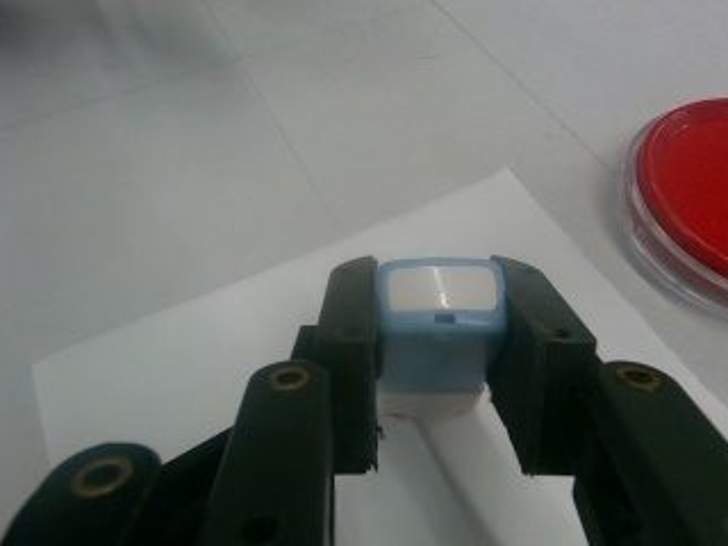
> Do you see a blue-and-white stamp anywhere?
yes
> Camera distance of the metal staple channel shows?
I can't tell, because I don't see any metal staple channel shows.
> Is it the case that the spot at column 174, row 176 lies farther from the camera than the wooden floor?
The camera can't see the wooden floor from here.
